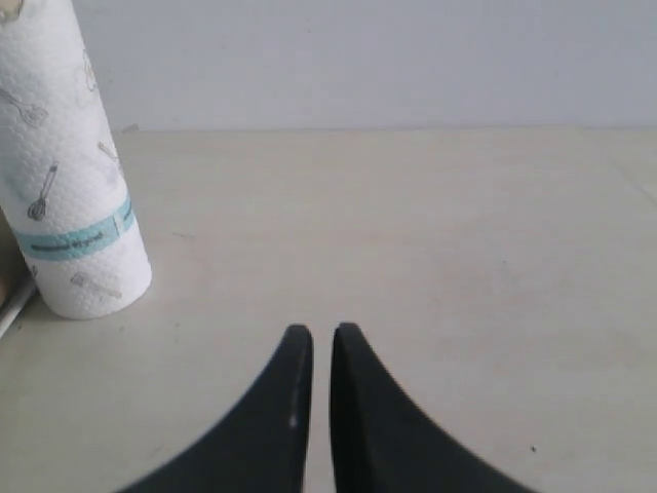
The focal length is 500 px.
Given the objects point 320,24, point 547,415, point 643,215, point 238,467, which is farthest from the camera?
point 320,24

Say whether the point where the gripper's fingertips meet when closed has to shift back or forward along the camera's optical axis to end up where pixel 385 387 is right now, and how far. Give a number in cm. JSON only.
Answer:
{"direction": "back", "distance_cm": 3.2}

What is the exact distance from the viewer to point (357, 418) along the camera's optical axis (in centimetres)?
7.8

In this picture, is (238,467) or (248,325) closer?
(238,467)

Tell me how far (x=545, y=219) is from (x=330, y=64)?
316 mm

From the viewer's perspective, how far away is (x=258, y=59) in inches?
24.70

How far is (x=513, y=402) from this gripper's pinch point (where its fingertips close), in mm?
243

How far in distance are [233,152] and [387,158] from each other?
7.51 inches

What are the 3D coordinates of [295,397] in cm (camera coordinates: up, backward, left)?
(-2.8, -8.3, 0.5)

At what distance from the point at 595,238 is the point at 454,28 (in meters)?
0.297

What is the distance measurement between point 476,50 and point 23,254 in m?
0.527

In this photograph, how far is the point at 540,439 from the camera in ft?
0.973

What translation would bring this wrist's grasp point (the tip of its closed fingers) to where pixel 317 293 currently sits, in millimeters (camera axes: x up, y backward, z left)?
(-23, -285, 7)

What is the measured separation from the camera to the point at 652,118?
26.33 inches

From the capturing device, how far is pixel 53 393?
327 millimetres

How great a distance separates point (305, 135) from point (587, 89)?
0.364m

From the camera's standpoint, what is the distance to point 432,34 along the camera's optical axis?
1.994 ft

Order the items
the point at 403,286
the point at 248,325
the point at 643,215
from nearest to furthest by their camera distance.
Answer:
the point at 248,325 < the point at 403,286 < the point at 643,215

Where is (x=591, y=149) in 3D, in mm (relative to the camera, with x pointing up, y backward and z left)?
(92, -623, -323)

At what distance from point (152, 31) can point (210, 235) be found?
0.294 m

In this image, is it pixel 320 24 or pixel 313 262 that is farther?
pixel 320 24

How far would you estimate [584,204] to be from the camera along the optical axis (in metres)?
0.515

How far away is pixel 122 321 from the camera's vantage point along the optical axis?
381mm

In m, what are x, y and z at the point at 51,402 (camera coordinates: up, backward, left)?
(-0.112, -0.322, 0.173)

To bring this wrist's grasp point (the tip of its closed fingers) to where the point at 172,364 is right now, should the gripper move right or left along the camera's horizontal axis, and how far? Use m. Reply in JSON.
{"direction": "left", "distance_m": 0.104}

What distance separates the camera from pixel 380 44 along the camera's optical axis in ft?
2.017
